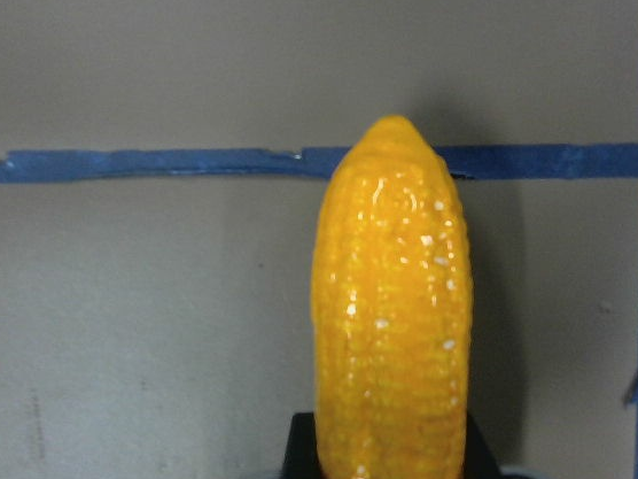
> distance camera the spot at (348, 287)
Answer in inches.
~4.8 inches.
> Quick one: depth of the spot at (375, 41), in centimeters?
~15.6 centimeters.
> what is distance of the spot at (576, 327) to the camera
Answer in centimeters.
~15.7 centimeters.
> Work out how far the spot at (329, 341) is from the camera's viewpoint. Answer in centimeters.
~12.5 centimeters.
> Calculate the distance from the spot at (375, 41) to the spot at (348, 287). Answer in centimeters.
~7.7 centimeters.
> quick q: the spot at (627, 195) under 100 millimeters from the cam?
Nope.
